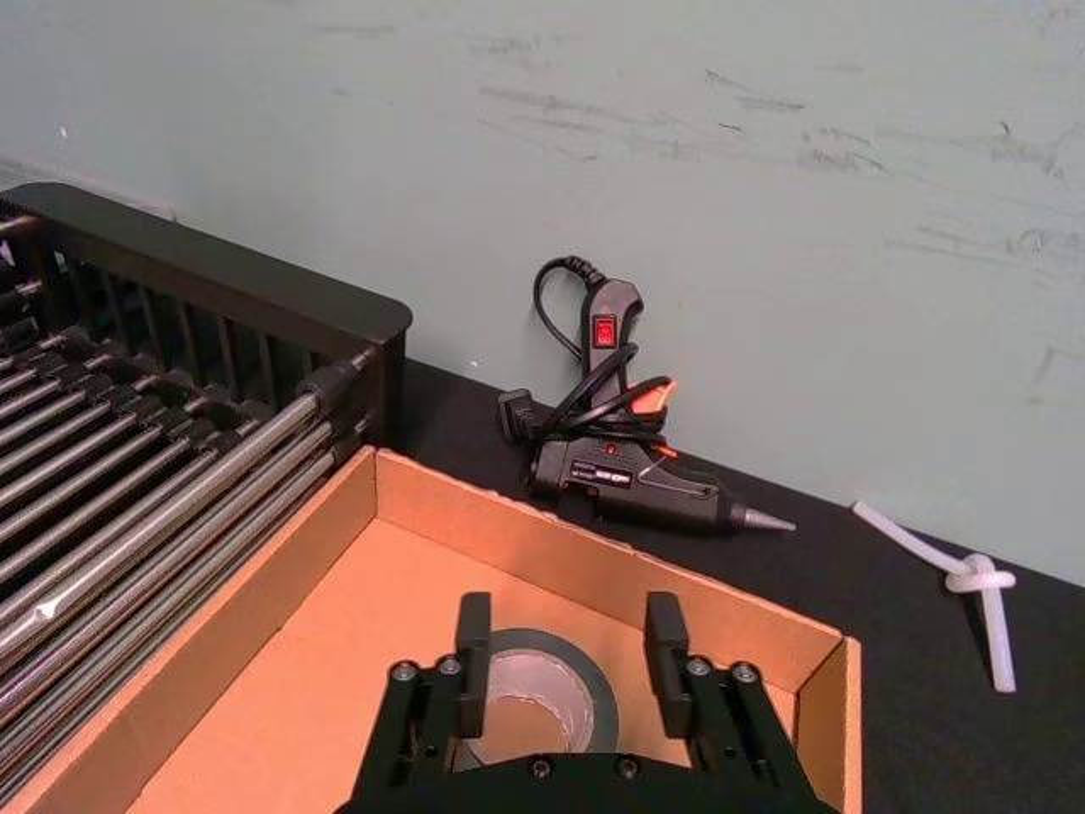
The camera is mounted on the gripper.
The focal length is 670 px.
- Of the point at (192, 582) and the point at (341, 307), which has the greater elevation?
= point at (341, 307)
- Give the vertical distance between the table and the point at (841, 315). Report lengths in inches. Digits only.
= 4.0
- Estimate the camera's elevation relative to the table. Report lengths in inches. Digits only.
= 9.0
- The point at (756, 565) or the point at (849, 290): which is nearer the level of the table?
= point at (756, 565)
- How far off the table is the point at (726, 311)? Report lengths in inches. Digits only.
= 3.5
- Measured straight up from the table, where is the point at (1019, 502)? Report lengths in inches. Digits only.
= 1.5
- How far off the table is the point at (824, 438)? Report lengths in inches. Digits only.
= 1.5
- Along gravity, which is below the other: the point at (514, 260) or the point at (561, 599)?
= point at (561, 599)
